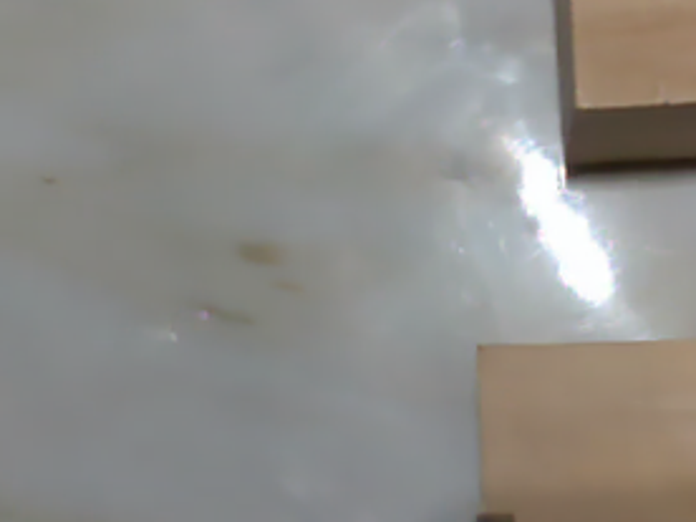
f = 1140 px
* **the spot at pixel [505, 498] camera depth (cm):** 21.9
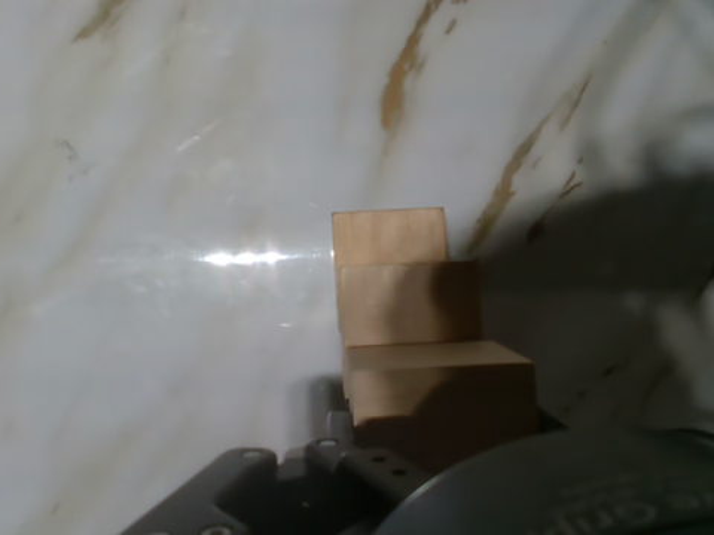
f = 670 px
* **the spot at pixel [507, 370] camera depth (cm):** 17.9
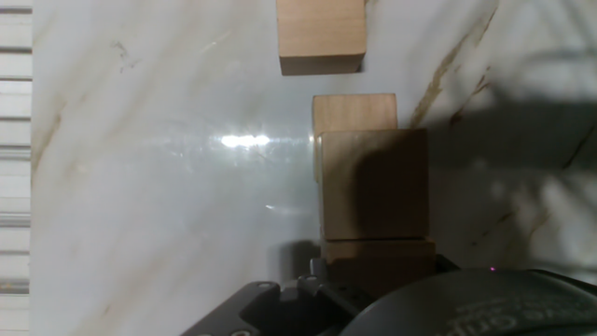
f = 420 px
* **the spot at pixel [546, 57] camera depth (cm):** 29.2
